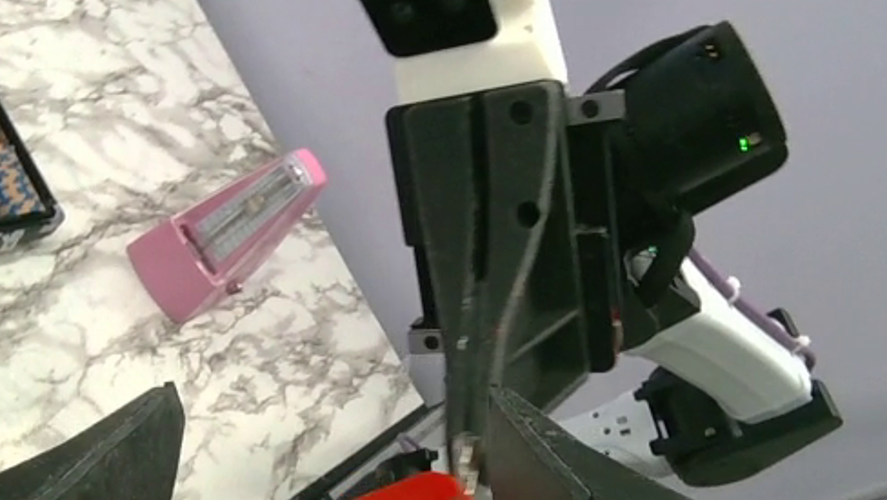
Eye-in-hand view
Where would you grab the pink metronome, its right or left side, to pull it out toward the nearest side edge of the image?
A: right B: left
B
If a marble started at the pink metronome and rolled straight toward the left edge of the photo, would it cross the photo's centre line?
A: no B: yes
A
